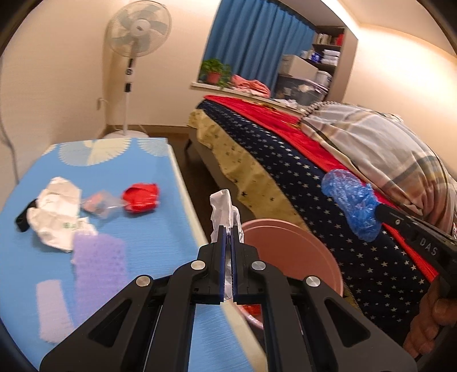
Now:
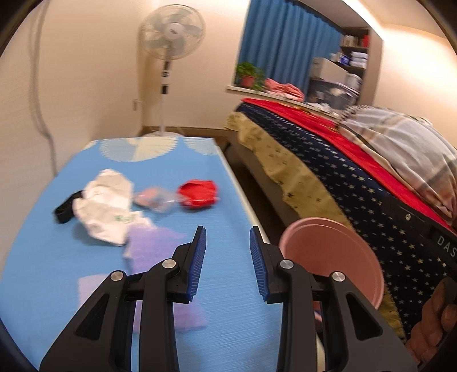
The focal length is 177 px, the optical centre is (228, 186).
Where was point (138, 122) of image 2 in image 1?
[102, 121]
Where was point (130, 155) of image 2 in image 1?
[85, 159]
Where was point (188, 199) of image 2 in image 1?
[128, 204]
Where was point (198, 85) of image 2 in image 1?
[162, 82]
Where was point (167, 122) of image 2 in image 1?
[130, 120]
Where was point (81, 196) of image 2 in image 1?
[35, 205]
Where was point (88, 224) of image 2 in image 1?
[40, 232]
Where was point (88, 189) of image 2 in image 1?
[41, 198]
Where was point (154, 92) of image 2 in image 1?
[118, 90]
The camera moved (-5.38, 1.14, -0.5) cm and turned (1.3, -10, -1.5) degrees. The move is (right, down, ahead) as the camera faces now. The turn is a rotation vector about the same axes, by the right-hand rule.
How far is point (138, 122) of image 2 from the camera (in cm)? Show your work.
Same point in image 1: (102, 121)
Lens distortion: too large to triangulate
Depth by eye ≈ 122.4 cm
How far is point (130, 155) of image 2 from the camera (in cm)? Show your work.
Same point in image 1: (85, 159)
Lens distortion: too large to triangulate
Depth by eye ≈ 43.4 cm
